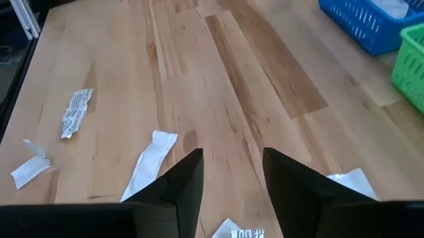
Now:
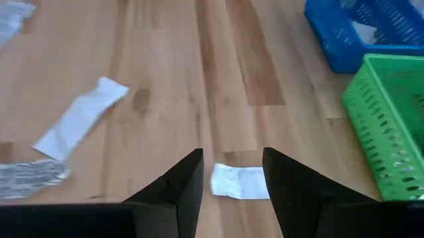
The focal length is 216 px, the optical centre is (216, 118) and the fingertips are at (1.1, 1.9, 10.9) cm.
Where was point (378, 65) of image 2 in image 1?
[418, 36]
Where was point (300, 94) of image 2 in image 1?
[342, 90]
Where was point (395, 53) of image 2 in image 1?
out of view
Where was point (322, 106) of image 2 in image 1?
[371, 96]
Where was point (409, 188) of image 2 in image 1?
out of view
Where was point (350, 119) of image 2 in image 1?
[409, 100]
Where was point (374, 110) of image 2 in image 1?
out of view
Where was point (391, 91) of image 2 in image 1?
out of view
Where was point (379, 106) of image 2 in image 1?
out of view
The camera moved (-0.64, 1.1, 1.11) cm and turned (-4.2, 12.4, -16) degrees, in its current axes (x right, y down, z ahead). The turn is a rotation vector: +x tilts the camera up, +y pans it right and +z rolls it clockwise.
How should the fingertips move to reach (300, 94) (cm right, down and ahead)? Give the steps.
In image 1: (342, 90)
Lens distortion: small, but the parallax is too slight for a reliable depth
Depth ≈ 24.9 cm
Right of the camera = (x - centre x) * depth / focal length = (300 - 216) * 24.9 / 216 = 9.7 cm
Down from the camera = (y - centre y) * depth / focal length = (94 - 118) * 24.9 / 216 = -2.8 cm
Offset = (right, down, depth) - fingertips = (9.7, -2.8, 24.9) - (1.1, 1.9, 10.9) = (8.6, -4.7, 14.0) cm
Between the fingers? no
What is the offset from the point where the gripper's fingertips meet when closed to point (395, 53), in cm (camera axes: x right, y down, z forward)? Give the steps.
In image 1: out of view, so can't triangulate
Depth ≈ 22.7 cm
Right of the camera ≈ 19.0 cm
Down from the camera ≈ -6.9 cm
Offset = (right, down, depth) - fingertips = (19.0, -6.9, 22.7) - (1.1, 1.9, 10.9) = (17.9, -8.8, 11.8) cm
Between the fingers? no
